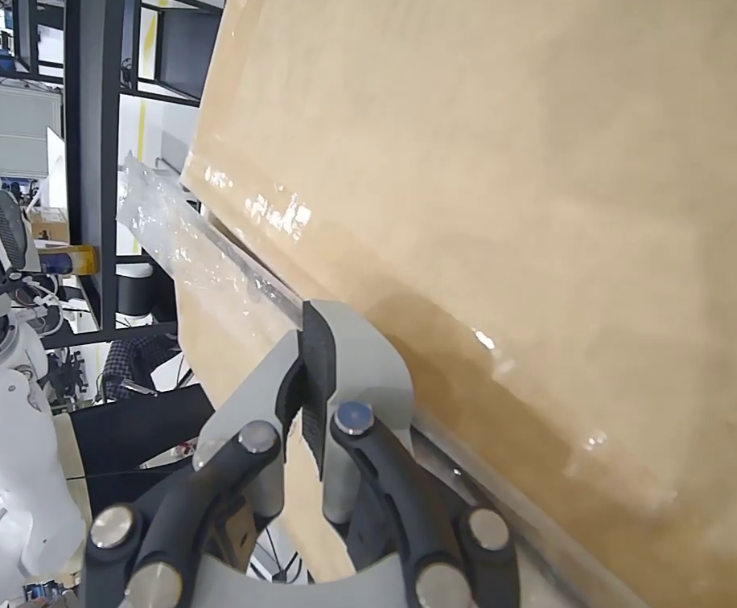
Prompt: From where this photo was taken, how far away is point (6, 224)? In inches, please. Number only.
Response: 9.5

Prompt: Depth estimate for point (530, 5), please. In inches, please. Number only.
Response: 3.5

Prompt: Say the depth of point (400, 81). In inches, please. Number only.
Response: 4.4

